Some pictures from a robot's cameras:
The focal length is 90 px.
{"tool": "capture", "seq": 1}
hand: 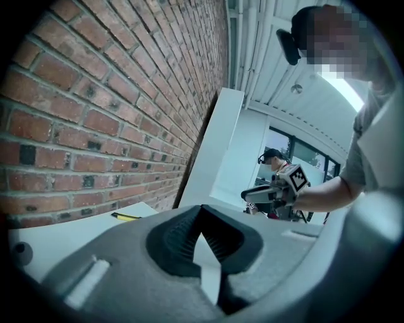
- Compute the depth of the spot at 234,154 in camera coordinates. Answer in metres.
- About 2.074 m from the camera.
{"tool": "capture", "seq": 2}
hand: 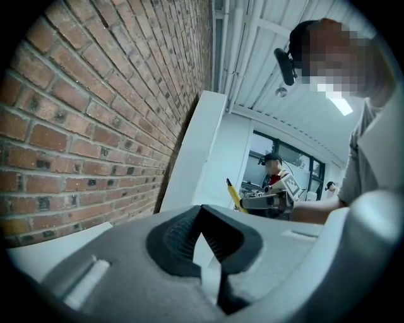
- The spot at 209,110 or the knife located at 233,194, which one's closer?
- The knife located at 233,194, I think.
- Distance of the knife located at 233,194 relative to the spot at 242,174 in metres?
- Somewhere around 1.991 m.
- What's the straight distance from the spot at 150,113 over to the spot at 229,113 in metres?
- Around 1.952 m.
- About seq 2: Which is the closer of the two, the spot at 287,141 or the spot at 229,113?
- The spot at 229,113 is nearer the lens.
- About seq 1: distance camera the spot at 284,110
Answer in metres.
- I'd estimate 1.775 m.
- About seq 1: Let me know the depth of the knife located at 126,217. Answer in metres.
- Looks like 0.256 m.
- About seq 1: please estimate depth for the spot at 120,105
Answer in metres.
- Estimated at 0.207 m.
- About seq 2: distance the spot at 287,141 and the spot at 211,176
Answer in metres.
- It comes to 2.568 m.
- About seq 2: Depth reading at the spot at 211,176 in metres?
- Somewhere near 2.036 m.
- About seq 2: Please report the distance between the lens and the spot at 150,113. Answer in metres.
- It's about 0.420 m away.
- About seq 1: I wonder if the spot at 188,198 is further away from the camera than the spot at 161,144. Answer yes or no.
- Yes.
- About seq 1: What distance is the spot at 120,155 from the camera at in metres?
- 0.269 m.
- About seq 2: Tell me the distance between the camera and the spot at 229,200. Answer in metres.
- It's roughly 1.969 m from the lens.
